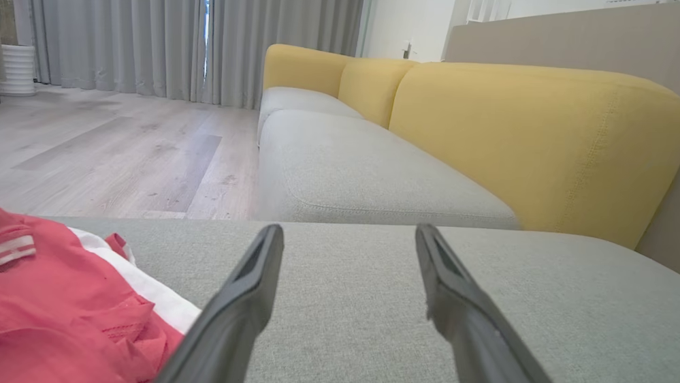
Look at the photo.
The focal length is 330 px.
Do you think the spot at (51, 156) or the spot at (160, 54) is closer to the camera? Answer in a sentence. Pretty sure it's the spot at (51, 156).
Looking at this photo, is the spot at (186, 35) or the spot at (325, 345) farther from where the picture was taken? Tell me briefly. Probably the spot at (186, 35).
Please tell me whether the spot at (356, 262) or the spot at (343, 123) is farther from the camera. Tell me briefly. Looks like the spot at (343, 123).
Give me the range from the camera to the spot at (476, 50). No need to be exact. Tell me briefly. Roughly 1.6 m.
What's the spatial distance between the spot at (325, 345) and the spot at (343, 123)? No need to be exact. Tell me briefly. Estimated: 1.2 m.
